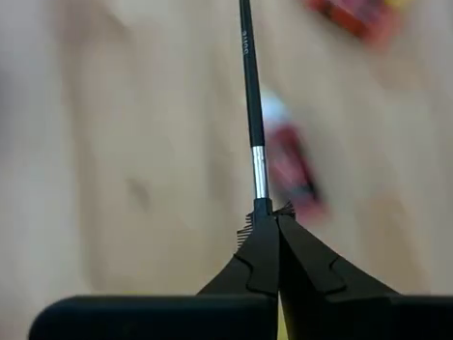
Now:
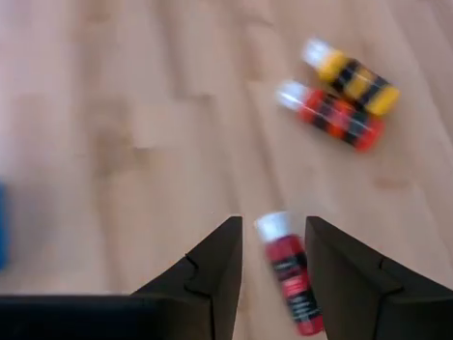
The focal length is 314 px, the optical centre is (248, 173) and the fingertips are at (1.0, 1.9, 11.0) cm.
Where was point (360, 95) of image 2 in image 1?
out of view
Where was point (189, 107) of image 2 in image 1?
out of view
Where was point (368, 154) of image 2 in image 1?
[376, 50]
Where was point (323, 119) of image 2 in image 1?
[330, 2]
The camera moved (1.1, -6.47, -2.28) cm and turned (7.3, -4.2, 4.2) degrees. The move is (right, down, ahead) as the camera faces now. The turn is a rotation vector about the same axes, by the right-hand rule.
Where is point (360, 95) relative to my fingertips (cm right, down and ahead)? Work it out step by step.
Same point in image 1: out of view, so can't triangulate
Depth ≈ 29.6 cm
Right of the camera ≈ 10.7 cm
Down from the camera ≈ -7.5 cm
Offset = (right, down, depth) - fingertips = (10.7, -7.5, 29.6) - (1.0, 1.9, 11.0) = (9.7, -9.4, 18.6) cm
Between the fingers? no
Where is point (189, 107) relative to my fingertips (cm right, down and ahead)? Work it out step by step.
Same point in image 1: out of view, so can't triangulate
Depth ≈ 32.9 cm
Right of the camera = (x - centre x) × depth / focal length = (189 - 248) × 32.9 / 314 = -6.2 cm
Down from the camera = (y - centre y) × depth / focal length = (107 - 173) × 32.9 / 314 = -6.9 cm
Offset = (right, down, depth) - fingertips = (-6.2, -6.9, 32.9) - (1.0, 1.9, 11.0) = (-7.2, -8.8, 21.9) cm
Between the fingers? no
